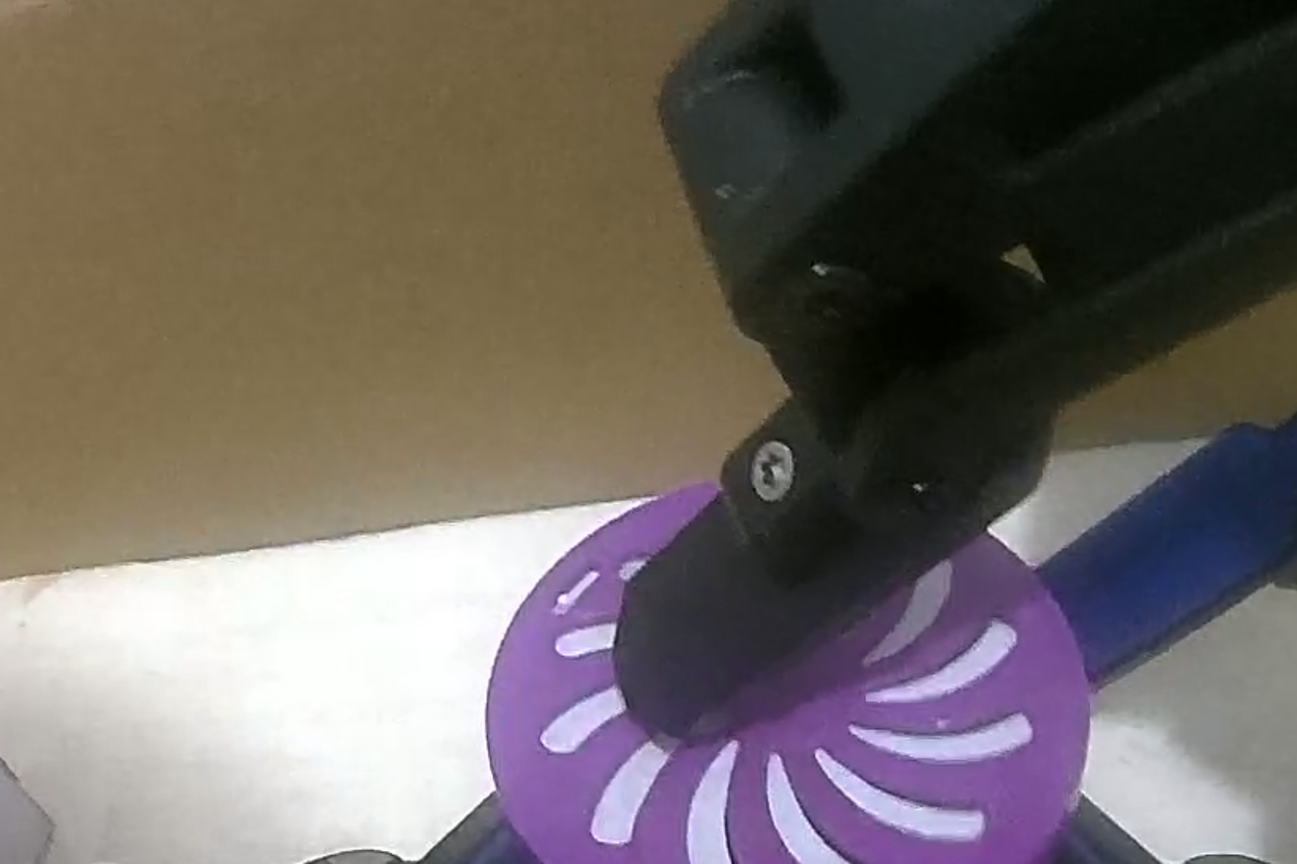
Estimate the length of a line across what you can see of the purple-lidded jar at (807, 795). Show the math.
True size ≈ 5.7 cm
Edge pixels: (489, 739), (1055, 840)
Size in pixels = √((1055 − 489)² + (840 − 739)²) = 575 px
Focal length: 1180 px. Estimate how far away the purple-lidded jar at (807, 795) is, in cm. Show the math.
Depth = focal length × true size / size in pixels = 1180 × 5.7 / 575 = 11.7 cm
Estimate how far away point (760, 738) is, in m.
0.114
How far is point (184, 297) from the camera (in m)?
0.157
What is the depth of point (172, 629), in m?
0.198
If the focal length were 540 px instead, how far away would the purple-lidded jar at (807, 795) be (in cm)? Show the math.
Depth = focal length × true size / size in pixels = 540 × 5.7 / 575 = 5.4 cm
